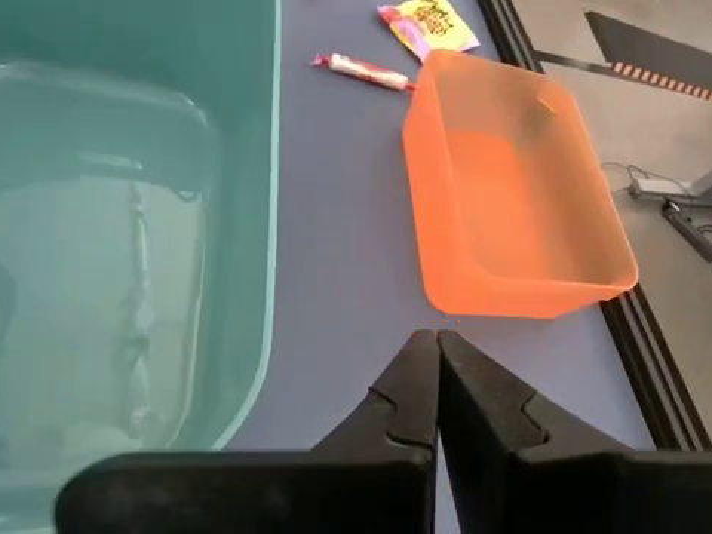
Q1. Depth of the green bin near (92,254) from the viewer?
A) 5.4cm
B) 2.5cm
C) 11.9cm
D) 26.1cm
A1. D) 26.1cm

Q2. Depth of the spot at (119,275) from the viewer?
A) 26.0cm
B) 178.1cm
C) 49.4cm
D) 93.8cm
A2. A) 26.0cm

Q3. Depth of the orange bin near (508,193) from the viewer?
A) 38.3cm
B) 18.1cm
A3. A) 38.3cm

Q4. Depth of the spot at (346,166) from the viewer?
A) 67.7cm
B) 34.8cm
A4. B) 34.8cm

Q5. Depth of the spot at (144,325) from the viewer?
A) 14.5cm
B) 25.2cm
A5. B) 25.2cm

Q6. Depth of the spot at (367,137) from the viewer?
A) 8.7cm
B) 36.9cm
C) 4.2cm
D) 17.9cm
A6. B) 36.9cm

